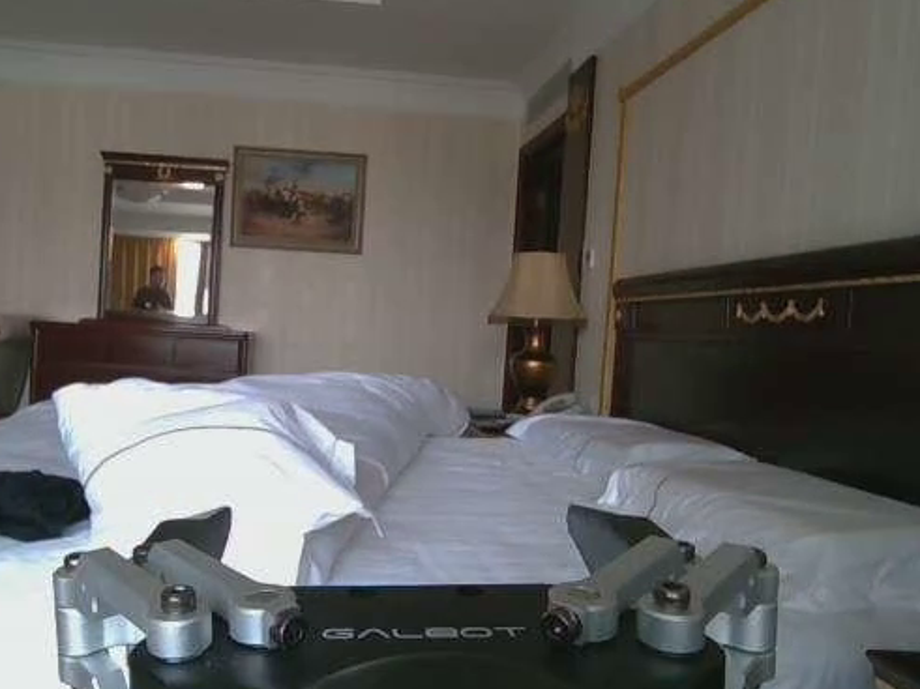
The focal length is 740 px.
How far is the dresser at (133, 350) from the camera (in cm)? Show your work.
True span ≈ 115.7 cm
Endpoints: (32, 362), (252, 337)
Apparent span = √((252 − 32)² + (362 − 337)²) = 221 px
Depth = focal length × true span / apparent span = 740 × 115.7 / 221 = 387.4 cm
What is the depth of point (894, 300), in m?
1.492
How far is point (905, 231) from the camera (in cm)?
152.4
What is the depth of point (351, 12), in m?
3.565
